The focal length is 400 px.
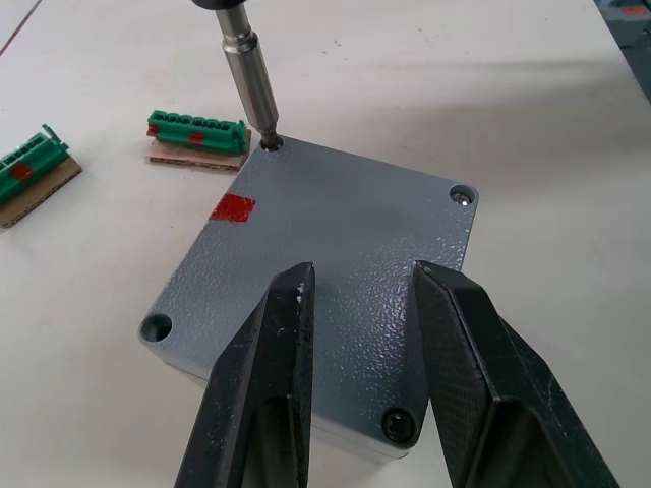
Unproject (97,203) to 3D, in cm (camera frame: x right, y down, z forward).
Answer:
(-11.2, -1.9, 19.3)

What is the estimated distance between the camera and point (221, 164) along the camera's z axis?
0.655 feet

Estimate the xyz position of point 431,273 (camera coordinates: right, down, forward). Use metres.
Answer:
(0.024, 0.007, 0.092)

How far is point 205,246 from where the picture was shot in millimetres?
112

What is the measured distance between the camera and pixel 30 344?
0.513 feet

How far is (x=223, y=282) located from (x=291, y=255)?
0.019 metres

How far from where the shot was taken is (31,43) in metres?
0.265

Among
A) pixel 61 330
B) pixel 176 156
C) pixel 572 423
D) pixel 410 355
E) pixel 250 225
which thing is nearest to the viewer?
pixel 572 423

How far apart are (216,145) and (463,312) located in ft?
0.524

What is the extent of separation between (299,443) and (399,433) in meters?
0.030

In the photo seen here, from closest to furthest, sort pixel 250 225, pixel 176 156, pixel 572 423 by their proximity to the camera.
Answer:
1. pixel 572 423
2. pixel 250 225
3. pixel 176 156

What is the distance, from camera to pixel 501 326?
0.225 feet

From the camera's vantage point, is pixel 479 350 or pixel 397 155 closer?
pixel 479 350

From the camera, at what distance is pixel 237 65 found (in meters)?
0.100

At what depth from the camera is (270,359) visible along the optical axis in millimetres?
64

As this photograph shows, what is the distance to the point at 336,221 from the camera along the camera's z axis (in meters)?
0.116

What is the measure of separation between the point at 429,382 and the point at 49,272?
169mm

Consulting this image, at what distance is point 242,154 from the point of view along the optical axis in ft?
0.669

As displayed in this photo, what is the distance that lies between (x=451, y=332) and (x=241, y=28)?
8.2 cm

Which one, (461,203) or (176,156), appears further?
(176,156)

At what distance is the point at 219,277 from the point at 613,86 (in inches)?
10.68

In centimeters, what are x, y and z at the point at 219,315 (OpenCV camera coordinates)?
(-2.7, 1.8, 10.1)

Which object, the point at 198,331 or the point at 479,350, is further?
the point at 198,331
